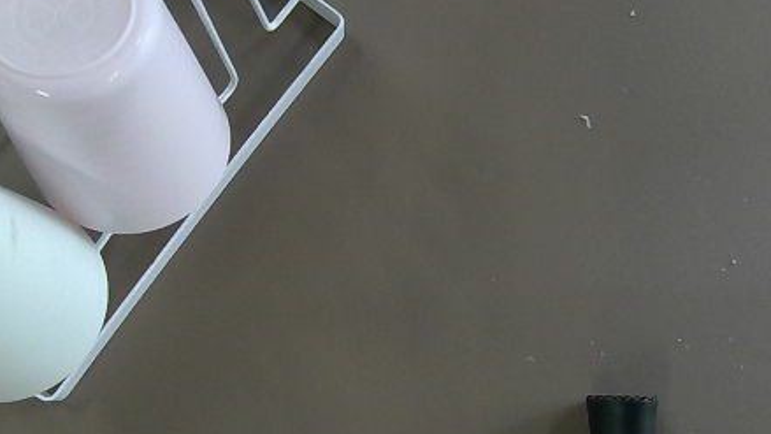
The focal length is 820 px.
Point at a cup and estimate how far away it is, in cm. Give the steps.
Location: (100, 92)
Edge pixels: (9, 135), (183, 39)
Size in the image = sqrt((183 - 9)^2 + (135 - 39)^2) = 199 px
Physical size ≈ 6.1 cm
Distance = focal length * physical size / size in the image = 820 * 6.1 / 199 = 25.1 cm
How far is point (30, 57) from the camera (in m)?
0.231
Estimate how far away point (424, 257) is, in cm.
39.6
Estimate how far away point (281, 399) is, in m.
0.383
